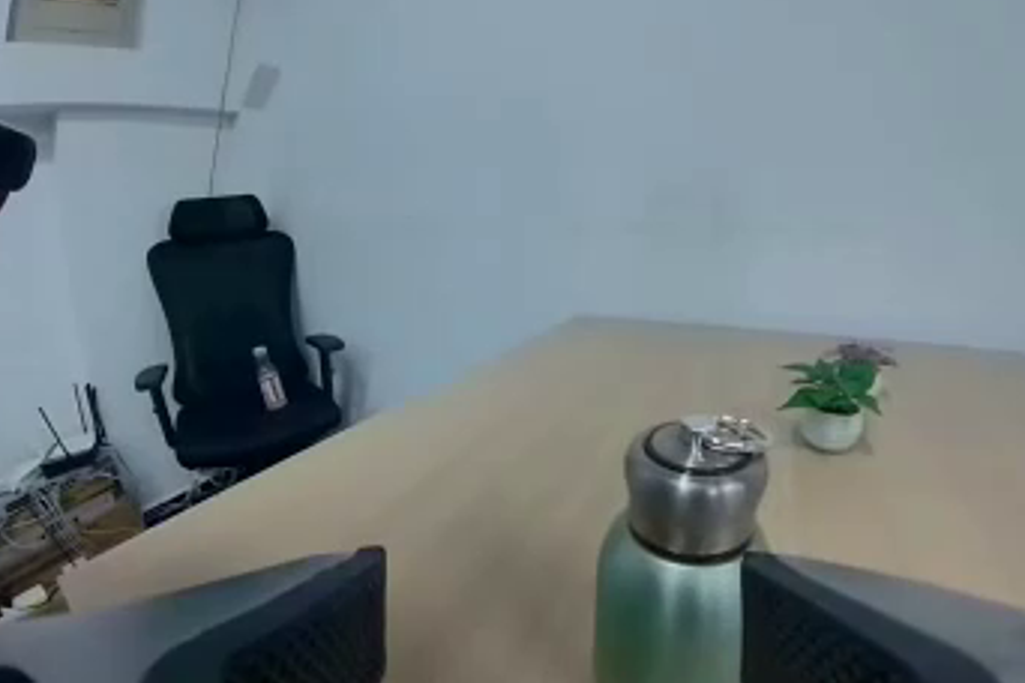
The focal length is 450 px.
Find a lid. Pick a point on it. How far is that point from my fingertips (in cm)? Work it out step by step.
Where the fingertips would meet: at (522, 558), depth ≈ 10.7 cm
Lid: at (699, 474), depth ≈ 15.0 cm
Forward = object depth − fingertip depth = 15.0 − 10.7 = 4.3 cm
Right of the fingertips ≈ 5.9 cm
Down from the fingertips ≈ -0.8 cm
Total distance = √(forward² + right² + down²) = √(4.3² + 5.9² + (-0.8)²) = 7.3 cm
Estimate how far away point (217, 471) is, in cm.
157.5
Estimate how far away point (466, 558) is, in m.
0.295
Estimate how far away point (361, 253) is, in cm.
145.4
